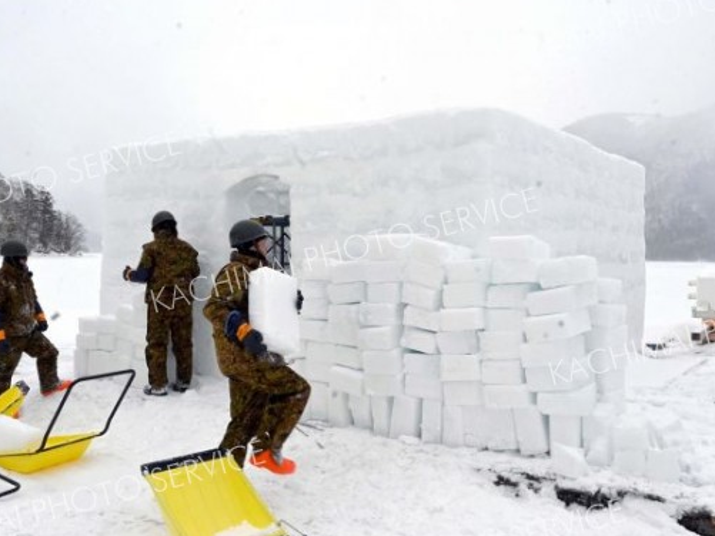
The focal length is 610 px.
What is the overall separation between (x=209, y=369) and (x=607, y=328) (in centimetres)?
413

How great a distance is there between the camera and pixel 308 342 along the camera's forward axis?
5178mm

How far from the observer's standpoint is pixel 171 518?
2.86 meters

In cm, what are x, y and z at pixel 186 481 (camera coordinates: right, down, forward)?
(-86, 107, 308)

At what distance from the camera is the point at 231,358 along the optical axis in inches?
137

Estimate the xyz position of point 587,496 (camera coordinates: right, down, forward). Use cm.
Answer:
(135, 135, 361)

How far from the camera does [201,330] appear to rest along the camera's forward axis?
21.6ft

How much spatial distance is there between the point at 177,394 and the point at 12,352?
5.22 ft

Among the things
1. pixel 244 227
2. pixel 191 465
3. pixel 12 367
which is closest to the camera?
pixel 191 465

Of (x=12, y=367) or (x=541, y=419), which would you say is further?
(x=12, y=367)

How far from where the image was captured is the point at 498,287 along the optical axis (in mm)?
4291

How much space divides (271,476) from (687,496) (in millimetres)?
2481

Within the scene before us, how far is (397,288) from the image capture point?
469 cm

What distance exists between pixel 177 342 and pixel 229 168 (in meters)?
1.94

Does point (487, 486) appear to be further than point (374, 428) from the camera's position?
No

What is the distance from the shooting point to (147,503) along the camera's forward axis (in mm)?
3563

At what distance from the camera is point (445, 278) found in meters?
4.47

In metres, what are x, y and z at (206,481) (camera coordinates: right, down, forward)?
(-0.77, 1.09, 3.13)

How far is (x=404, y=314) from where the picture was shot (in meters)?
4.62

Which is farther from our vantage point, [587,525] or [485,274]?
[485,274]

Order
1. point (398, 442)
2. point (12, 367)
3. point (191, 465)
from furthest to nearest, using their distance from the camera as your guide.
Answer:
point (12, 367)
point (398, 442)
point (191, 465)

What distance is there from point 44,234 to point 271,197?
13.8 ft

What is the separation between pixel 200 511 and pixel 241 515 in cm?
21
